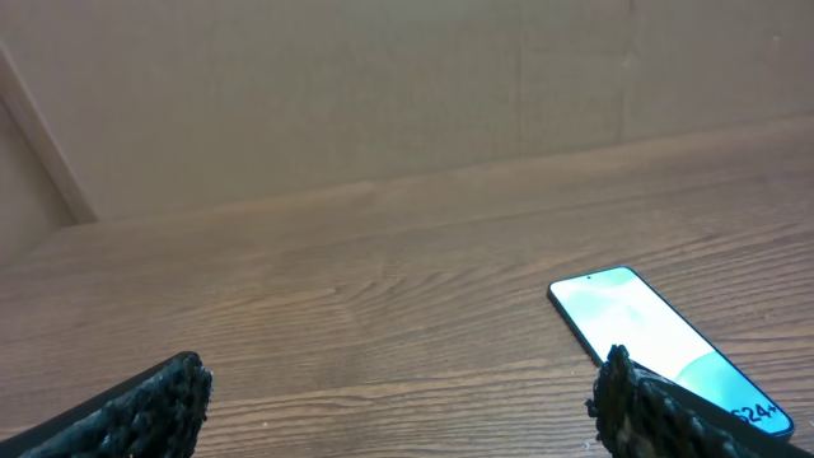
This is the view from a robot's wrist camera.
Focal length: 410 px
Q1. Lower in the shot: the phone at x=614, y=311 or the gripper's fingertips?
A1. the gripper's fingertips

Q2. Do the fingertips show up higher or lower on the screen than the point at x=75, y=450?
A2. higher

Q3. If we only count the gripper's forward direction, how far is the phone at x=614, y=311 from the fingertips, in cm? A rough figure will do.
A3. 19

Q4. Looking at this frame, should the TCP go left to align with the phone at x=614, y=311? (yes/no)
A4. no

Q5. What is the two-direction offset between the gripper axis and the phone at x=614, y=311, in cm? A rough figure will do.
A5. right 16 / down 12

